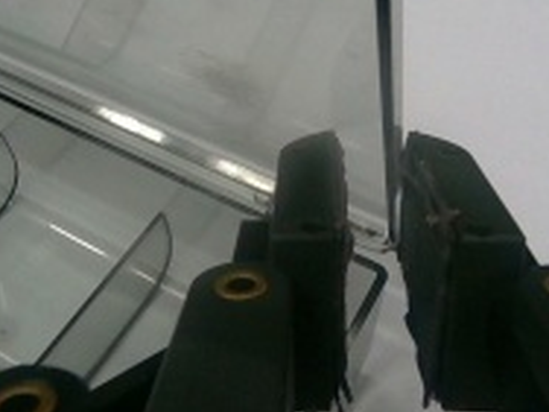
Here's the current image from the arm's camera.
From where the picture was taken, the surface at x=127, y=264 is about 6.4 inches away.
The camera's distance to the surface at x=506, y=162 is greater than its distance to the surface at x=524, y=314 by 5.5 inches.
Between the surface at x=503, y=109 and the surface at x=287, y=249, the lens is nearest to the surface at x=287, y=249.
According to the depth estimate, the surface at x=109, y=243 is 7.6 inches from the camera.
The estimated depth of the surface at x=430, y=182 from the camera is 3.4 inches.
